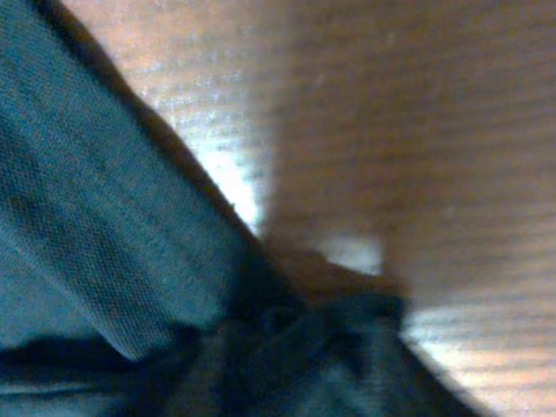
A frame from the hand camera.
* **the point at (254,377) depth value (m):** 0.089
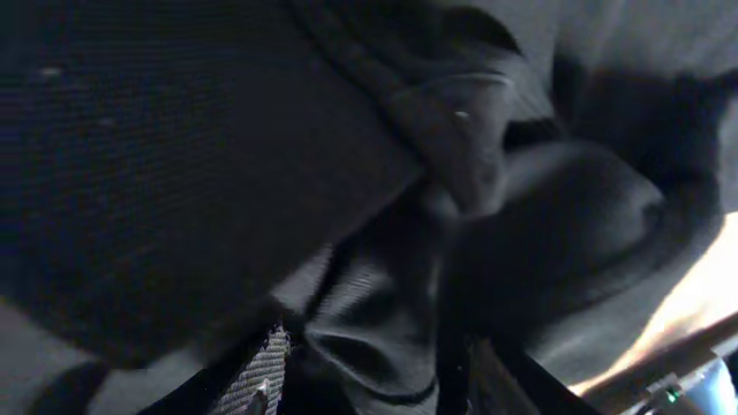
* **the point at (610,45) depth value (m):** 0.129
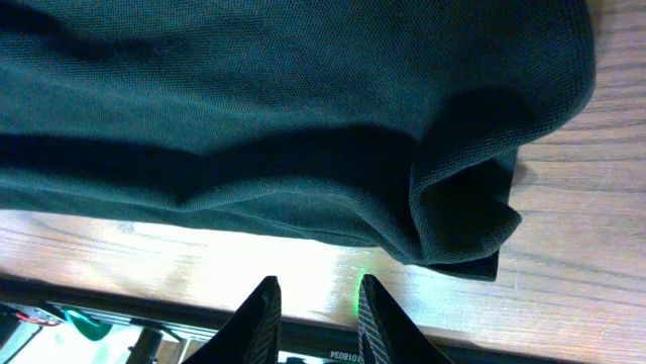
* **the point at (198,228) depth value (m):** 0.198
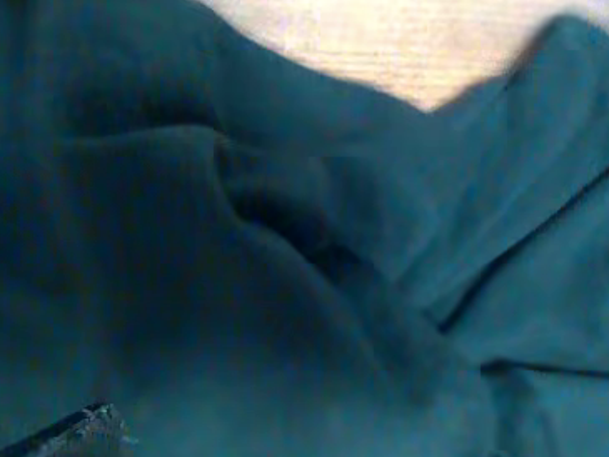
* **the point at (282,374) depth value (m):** 0.206
